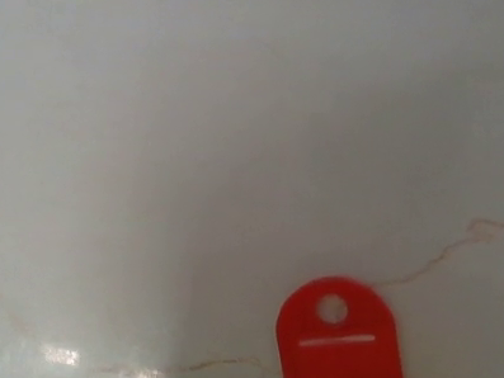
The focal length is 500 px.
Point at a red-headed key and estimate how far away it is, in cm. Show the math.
Location: (337, 353)
Opposite edges: (283, 373), (399, 351)
Apparent span = √((399 - 283)² + (373 - 351)²) = 118 px
Physical span ≈ 2.2 cm
Distance = focal length × physical span / apparent span = 500 × 2.2 / 118 = 9.3 cm
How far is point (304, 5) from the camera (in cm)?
8.8
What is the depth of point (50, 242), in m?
0.110
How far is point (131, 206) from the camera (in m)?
0.103
